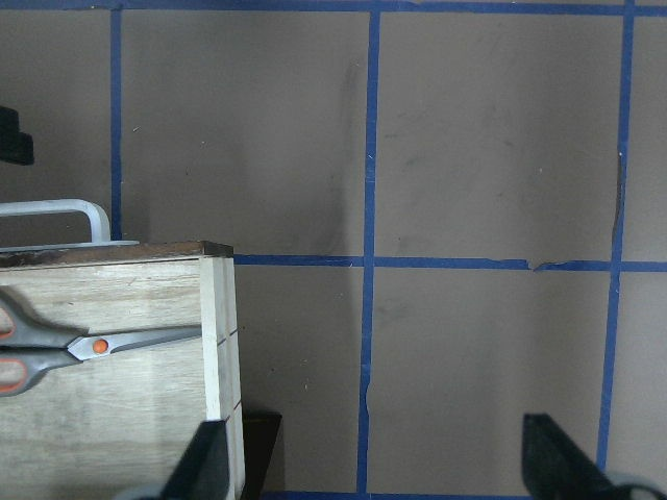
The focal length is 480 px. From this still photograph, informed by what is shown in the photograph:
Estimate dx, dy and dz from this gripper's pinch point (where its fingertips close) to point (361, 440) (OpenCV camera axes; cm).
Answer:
(1.4, 13.0, 32.1)

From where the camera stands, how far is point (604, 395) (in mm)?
476

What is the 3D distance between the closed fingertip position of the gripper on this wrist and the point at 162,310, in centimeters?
23.9

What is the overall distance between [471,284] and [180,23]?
14.51 inches

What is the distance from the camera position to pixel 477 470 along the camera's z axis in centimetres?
48.4

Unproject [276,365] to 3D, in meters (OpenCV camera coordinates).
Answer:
(-0.057, 0.111, 0.476)

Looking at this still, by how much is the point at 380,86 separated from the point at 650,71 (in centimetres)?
25.2

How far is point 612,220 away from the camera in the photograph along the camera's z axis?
18.16 inches

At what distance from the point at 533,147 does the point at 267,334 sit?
0.31 m

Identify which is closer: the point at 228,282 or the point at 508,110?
the point at 228,282

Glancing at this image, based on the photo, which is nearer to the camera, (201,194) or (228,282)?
(228,282)

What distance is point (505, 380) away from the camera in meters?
0.48

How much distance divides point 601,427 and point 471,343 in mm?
157

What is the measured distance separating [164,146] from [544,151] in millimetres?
360

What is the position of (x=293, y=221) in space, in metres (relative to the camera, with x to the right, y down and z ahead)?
(-0.040, -0.029, 0.464)

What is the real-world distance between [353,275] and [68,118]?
310 mm

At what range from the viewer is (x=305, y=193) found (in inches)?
18.17

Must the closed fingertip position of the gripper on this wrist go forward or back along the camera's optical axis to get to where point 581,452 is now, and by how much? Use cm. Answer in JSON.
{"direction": "back", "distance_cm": 4.0}

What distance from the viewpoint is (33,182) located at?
463 millimetres

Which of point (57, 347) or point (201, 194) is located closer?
point (57, 347)

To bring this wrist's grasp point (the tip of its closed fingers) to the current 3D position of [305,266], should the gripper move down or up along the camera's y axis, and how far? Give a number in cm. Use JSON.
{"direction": "up", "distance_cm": 4.4}

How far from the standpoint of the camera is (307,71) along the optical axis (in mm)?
452

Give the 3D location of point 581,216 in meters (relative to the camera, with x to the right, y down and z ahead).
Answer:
(0.235, -0.034, 0.461)

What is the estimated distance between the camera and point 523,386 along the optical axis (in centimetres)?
47.6

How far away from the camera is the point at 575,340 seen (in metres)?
0.47
